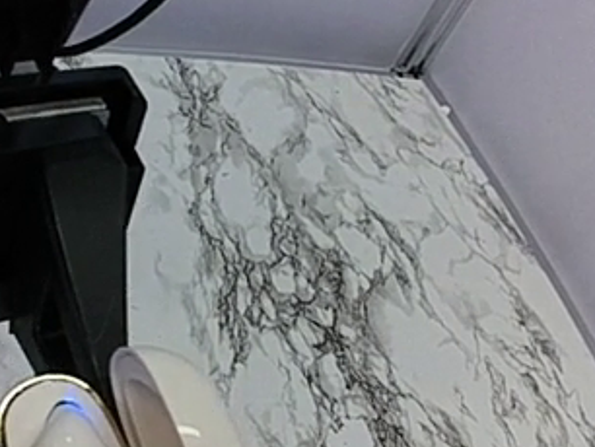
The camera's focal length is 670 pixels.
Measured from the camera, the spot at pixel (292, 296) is 55.5 centimetres away.
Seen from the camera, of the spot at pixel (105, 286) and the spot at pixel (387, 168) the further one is the spot at pixel (387, 168).
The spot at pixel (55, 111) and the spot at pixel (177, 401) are 8.0 centimetres apart.
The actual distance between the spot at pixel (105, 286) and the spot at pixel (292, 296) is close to 42.9 centimetres.
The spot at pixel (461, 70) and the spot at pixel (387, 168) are 24.5 centimetres apart.
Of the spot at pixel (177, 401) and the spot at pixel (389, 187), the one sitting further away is the spot at pixel (389, 187).
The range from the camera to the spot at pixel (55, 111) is 14.9 centimetres.
